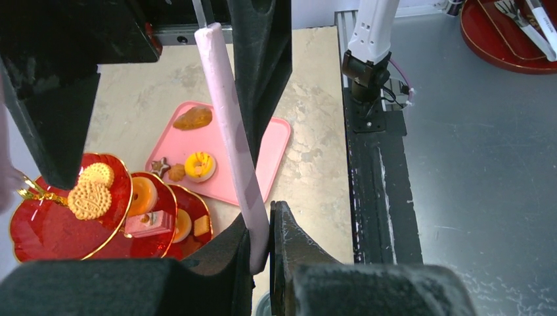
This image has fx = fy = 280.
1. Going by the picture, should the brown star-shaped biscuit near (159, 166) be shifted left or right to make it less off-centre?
right
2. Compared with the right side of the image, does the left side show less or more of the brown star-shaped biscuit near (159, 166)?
more
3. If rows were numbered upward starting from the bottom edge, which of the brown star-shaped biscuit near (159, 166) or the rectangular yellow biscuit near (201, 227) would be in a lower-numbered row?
the rectangular yellow biscuit
